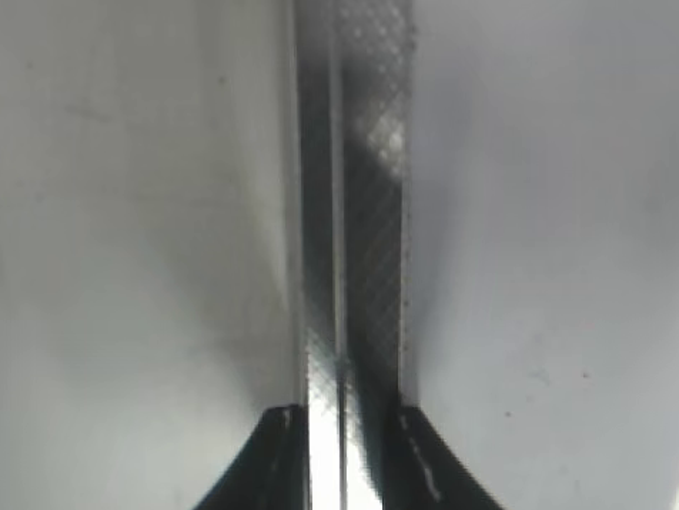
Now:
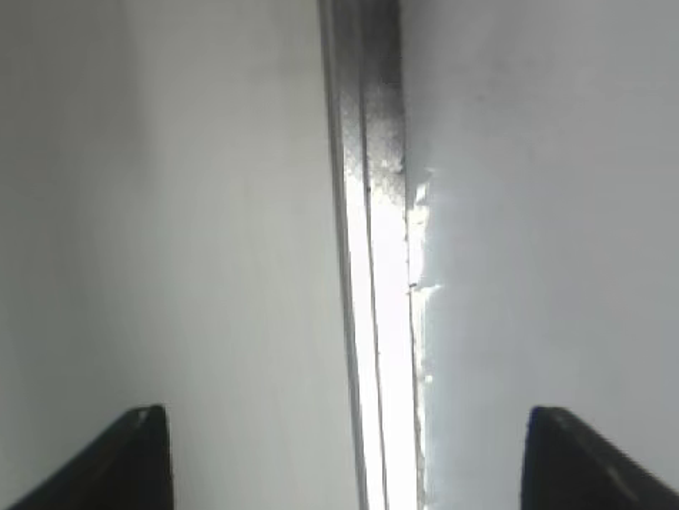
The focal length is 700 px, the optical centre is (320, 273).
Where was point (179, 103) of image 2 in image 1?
[62, 354]
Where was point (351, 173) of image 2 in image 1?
[321, 445]
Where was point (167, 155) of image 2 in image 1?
[43, 423]
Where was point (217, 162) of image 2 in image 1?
[121, 431]
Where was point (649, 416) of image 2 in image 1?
out of view
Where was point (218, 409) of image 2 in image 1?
out of view
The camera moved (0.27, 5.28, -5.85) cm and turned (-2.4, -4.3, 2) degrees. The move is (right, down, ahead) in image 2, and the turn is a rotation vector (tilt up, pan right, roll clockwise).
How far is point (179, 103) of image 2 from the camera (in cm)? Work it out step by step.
In image 1: (62, 354)
Lens distortion: small
With the camera's turn undone = (62, 354) rotated by (2.4, 4.3, -2) degrees = (123, 331)
Parallax in y = 331 − 103 = 228 px
Pixels from centre = 331 − 273 = 58 px
Depth = (focal length × move down − pixels from centre × move ahead) / parallax = (700 × 5.28 − 58 × (-5.85)) / 228 = (3696 − (-339.3)) / 228 = 4035.3 / 228 = 17.7 cm
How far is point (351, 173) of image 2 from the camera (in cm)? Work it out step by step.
In image 1: (321, 445)
Lens distortion: small
With the camera's turn undone = (321, 445) rotated by (2.4, 4.3, -2) degrees = (379, 414)
Parallax in y = 414 − 173 = 241 px
Pixels from centre = 414 − 273 = 141 px
Depth = (focal length × move down − pixels from centre × move ahead) / parallax = (700 × 5.28 − 141 × (-5.85)) / 241 = (3696 − (-824.85)) / 241 = 4520.85 / 241 = 18.8 cm
